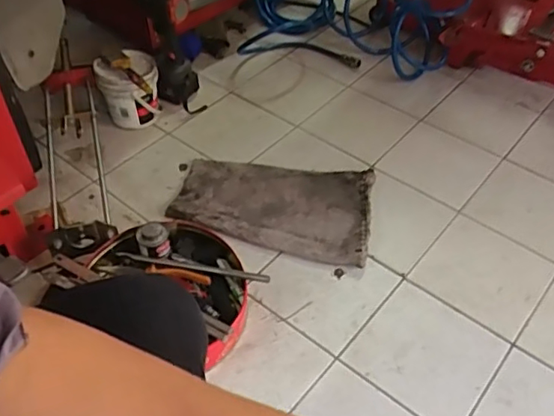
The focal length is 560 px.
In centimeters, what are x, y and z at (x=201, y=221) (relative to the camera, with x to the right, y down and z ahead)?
(-13.8, 2.4, 102.9)

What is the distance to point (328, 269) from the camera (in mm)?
977

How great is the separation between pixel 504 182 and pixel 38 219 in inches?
35.47

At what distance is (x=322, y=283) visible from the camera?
3.165ft

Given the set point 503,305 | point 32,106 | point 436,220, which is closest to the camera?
point 503,305

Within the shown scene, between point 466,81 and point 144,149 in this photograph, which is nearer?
point 144,149

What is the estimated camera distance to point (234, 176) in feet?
3.675

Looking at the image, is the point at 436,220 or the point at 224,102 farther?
the point at 224,102

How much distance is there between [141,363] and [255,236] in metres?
0.705

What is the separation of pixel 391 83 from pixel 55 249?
33.73 inches

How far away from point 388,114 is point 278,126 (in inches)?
10.03

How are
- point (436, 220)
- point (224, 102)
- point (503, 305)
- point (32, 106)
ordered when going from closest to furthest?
point (503, 305) → point (436, 220) → point (32, 106) → point (224, 102)

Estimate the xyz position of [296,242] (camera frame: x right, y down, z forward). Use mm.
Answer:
(35, 62, 1005)

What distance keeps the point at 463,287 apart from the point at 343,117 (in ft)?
1.608

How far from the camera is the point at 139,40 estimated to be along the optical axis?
147.5cm

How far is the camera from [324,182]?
1109 millimetres

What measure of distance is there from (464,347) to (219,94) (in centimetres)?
78.8

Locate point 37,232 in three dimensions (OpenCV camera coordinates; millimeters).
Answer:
(-425, 43, 1003)

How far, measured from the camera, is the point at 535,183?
1144 millimetres

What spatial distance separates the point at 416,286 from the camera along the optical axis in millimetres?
957

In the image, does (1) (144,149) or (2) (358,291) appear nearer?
(2) (358,291)

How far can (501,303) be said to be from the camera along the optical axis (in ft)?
3.077

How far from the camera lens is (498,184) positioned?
1.130 meters
